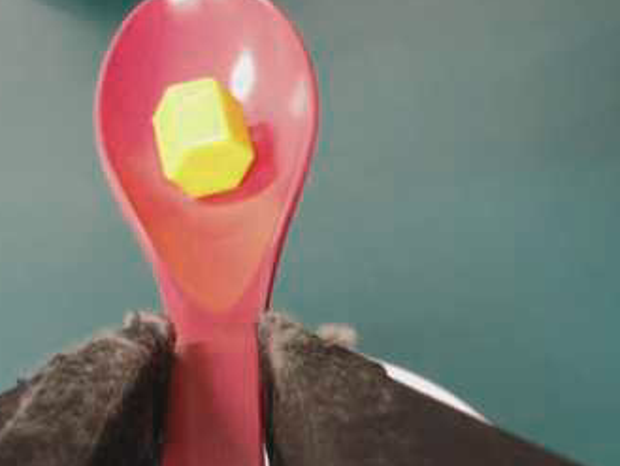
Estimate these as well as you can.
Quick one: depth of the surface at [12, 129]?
55.9 cm.

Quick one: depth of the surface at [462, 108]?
54.9 cm.

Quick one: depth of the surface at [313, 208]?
51.4 cm.

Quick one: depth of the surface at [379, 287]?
48.3 cm.

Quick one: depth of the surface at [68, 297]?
49.0 cm.

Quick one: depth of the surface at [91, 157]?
54.3 cm.

